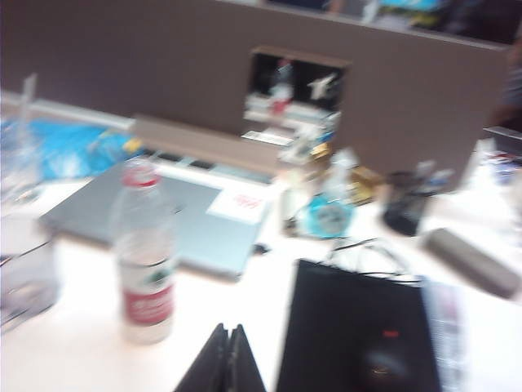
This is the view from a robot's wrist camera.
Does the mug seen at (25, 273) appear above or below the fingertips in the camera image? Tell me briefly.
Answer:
In the camera image, the mug seen at (25, 273) is above the fingertips.
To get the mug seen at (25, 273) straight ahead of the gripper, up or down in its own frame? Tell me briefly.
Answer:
The gripper should go down.
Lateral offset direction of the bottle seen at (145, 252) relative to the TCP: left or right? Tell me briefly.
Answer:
Left, that's it.
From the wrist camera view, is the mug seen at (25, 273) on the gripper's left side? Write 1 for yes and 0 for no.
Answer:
1
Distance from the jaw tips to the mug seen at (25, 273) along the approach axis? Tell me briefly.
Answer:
24.9 cm or so.
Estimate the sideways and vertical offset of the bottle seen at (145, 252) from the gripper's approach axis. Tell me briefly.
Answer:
You'd move 11.4 cm to the left and 15.8 cm down.
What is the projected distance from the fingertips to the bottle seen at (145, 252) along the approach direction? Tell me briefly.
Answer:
21.8 cm ahead.
